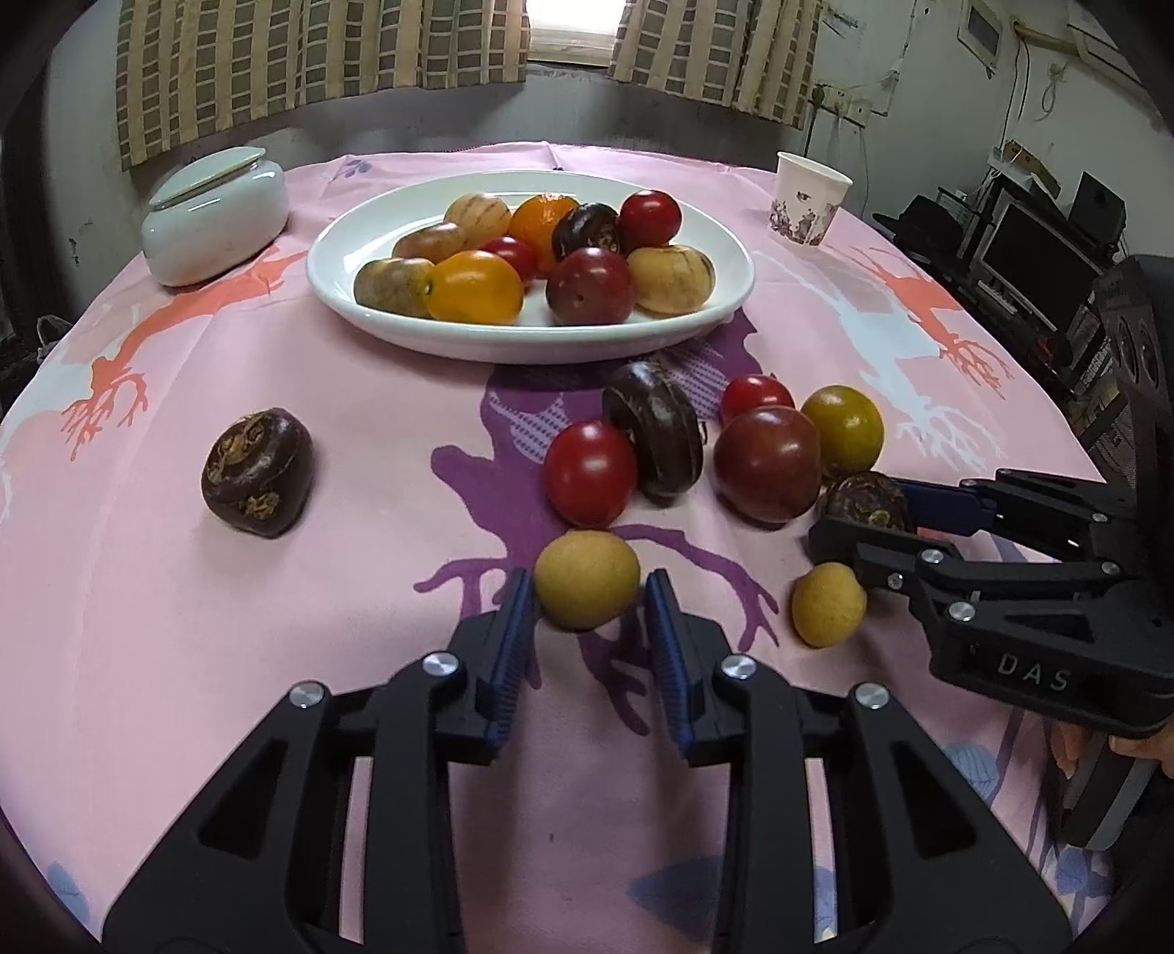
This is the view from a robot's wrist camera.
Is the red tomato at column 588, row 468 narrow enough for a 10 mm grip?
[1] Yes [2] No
[2]
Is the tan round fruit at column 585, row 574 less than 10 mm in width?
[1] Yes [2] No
[2]
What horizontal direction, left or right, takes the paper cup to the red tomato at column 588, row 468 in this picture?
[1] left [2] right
[1]
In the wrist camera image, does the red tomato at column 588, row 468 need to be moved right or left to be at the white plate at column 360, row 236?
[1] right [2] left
[2]
